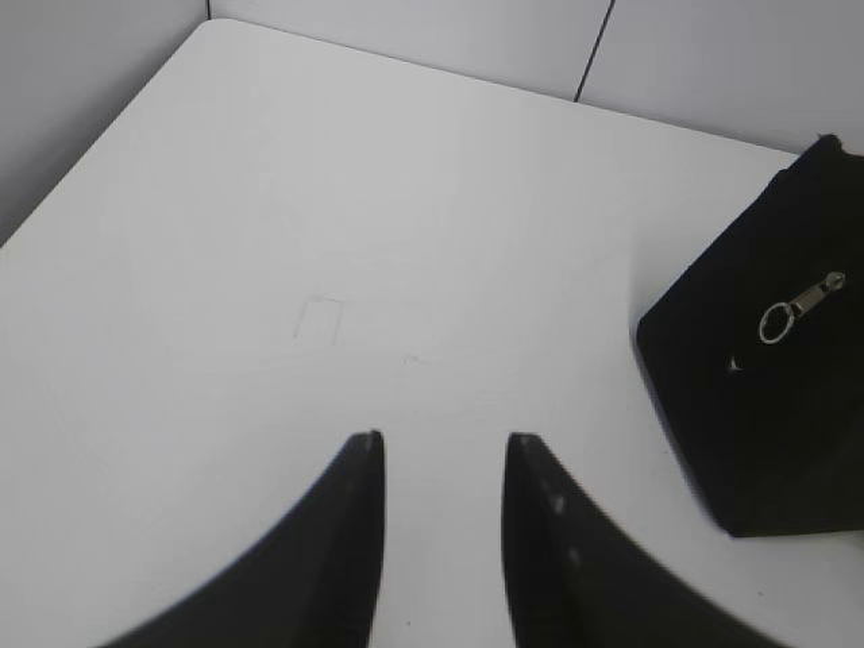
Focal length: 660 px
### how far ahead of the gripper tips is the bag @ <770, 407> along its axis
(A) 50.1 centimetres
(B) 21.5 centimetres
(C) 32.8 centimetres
(B)

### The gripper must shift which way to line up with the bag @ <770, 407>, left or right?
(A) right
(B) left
(A)

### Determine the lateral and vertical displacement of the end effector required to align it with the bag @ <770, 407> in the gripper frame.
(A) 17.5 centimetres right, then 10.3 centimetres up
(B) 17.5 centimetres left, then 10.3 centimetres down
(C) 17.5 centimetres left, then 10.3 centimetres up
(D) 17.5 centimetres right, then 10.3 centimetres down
(D)

